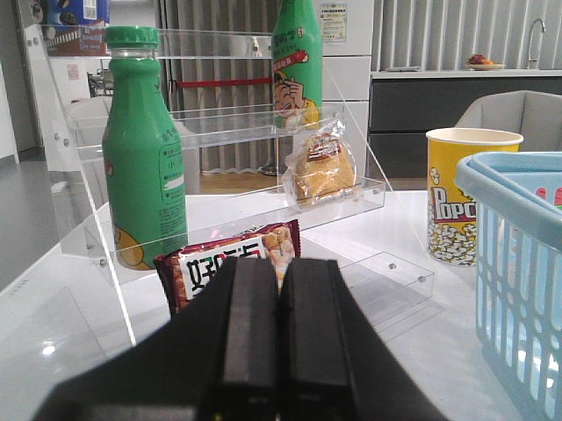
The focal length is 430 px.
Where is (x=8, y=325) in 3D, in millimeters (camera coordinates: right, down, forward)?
(-298, 147, 473)

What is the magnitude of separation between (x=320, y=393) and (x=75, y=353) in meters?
0.43

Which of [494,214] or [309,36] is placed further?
[309,36]

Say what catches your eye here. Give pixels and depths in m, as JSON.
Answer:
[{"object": "bread", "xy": [322, 168], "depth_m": 0.510}]

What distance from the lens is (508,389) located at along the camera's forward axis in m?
0.37

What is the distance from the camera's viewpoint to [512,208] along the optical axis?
293 millimetres

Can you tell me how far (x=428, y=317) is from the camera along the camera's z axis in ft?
1.59

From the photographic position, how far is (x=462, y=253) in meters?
0.59

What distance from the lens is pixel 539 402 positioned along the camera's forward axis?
1.046 ft

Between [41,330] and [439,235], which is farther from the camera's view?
[439,235]

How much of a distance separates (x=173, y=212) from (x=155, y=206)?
18 millimetres

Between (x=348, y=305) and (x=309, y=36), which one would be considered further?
(x=309, y=36)

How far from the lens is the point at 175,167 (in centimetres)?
37.1

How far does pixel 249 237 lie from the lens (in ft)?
1.26

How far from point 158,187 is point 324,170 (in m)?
0.21

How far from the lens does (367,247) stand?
663 millimetres

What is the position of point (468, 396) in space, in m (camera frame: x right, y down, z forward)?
(0.158, 0.174, 0.368)

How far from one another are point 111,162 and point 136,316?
0.703ft
